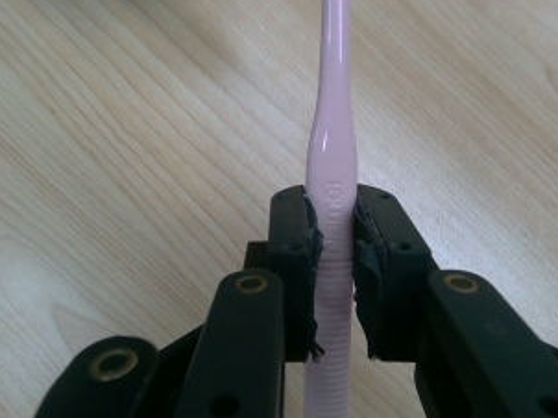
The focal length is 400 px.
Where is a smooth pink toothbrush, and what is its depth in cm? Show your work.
Position in the image: (331, 159)
Edges: (309, 196), (355, 196)
Size in pixels = 355 - 309 = 46 px
Real size ≈ 1.1 cm
Depth = focal length × real size / size in pixels = 400 × 1.1 / 46 = 9.6 cm
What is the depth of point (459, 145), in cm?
18.1
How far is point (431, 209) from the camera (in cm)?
17.6
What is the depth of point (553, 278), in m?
0.169
